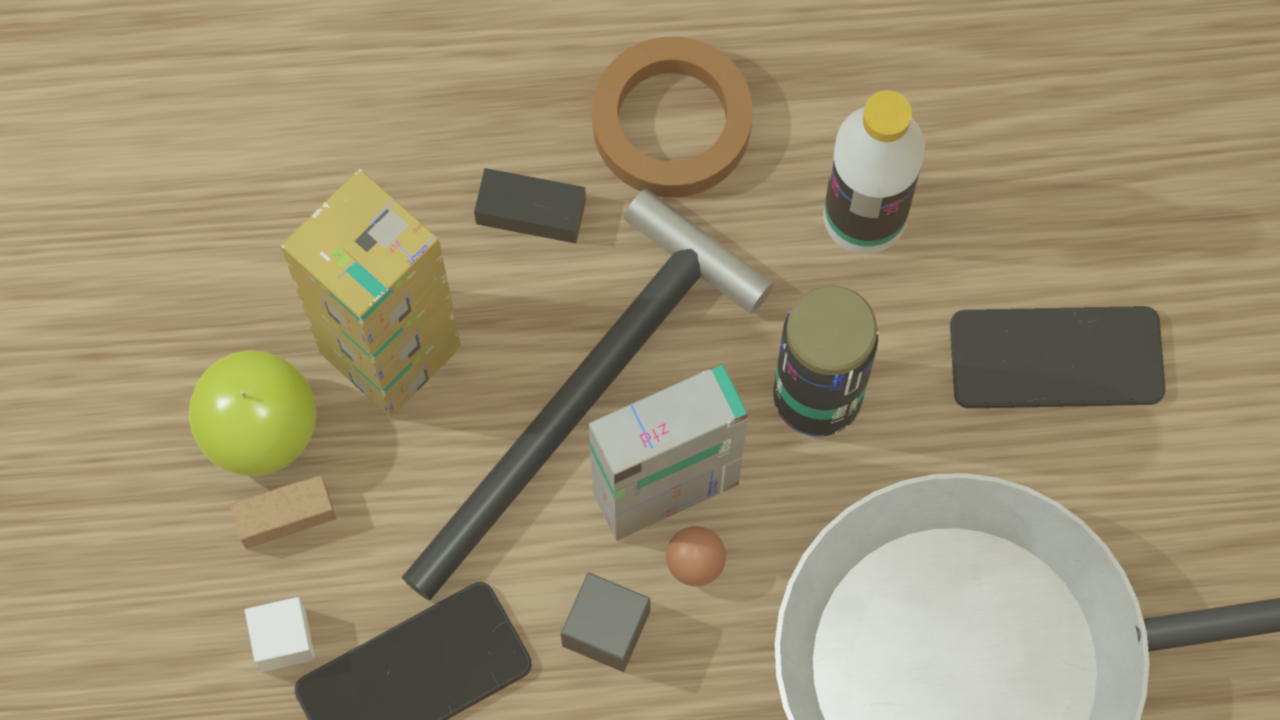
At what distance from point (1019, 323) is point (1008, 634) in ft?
0.704

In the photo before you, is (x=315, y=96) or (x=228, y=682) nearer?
(x=228, y=682)

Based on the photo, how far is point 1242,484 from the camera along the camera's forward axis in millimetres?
1841

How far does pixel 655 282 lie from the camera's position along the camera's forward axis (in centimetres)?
185.9

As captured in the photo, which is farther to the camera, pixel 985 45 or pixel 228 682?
pixel 985 45

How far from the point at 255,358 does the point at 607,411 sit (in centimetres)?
24.0

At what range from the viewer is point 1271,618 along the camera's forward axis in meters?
1.753

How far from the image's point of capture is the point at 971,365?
1.857m

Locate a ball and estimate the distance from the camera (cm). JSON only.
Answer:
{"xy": [696, 556], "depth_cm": 178.6}

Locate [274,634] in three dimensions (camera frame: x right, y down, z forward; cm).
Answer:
(-23.6, 17.7, 177.4)

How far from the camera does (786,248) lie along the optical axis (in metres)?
1.891

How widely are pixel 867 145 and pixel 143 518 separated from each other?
542 mm

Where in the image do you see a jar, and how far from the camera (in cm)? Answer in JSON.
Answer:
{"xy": [825, 360], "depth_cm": 170.8}

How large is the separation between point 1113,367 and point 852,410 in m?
0.188

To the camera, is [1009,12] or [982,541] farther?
[1009,12]

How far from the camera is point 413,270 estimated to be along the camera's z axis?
1666 mm

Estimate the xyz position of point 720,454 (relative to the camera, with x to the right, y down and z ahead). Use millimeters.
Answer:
(51, 60, 1740)

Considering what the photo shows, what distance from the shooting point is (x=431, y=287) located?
1.719 meters

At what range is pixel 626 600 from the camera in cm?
177.2
